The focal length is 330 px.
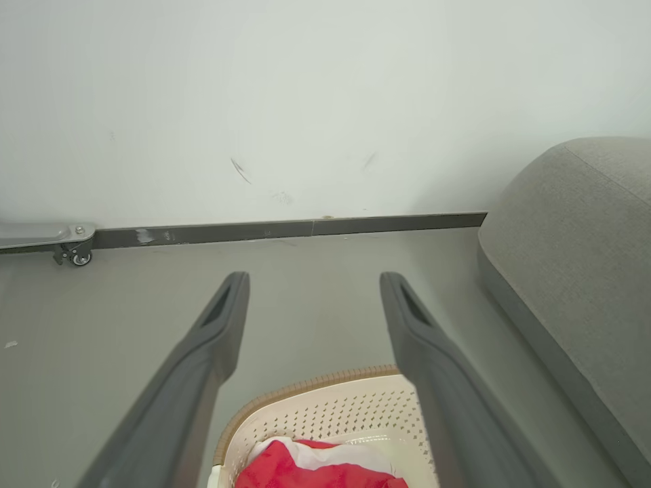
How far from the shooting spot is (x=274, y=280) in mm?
671

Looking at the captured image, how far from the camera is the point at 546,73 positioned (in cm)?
63.3

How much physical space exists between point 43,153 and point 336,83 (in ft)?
1.655

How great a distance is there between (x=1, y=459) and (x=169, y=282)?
1.122 ft

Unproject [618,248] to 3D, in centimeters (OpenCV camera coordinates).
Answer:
(37.8, 0.5, 41.6)

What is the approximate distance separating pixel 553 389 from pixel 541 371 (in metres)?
0.035

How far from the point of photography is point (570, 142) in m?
0.526

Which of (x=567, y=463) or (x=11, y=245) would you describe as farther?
(x=11, y=245)

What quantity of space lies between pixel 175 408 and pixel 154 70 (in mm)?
573

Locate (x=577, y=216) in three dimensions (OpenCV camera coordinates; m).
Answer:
(0.361, -0.039, 0.467)

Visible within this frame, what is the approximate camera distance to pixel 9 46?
0.432 m

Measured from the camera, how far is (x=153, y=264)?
0.657 meters

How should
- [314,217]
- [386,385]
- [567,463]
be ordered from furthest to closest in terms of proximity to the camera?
[314,217] > [567,463] > [386,385]

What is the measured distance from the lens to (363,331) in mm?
608

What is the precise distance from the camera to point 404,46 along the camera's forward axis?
1.812ft

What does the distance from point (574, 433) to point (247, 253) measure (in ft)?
2.230

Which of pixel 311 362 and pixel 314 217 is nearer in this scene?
pixel 311 362

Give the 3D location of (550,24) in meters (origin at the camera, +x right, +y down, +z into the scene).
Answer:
(0.391, -0.382, 0.569)

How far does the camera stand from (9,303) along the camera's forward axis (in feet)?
1.786

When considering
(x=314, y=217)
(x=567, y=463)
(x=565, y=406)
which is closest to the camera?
(x=567, y=463)

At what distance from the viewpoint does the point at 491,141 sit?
0.724 m

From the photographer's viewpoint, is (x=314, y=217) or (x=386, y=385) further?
(x=314, y=217)

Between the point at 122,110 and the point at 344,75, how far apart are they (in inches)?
14.40
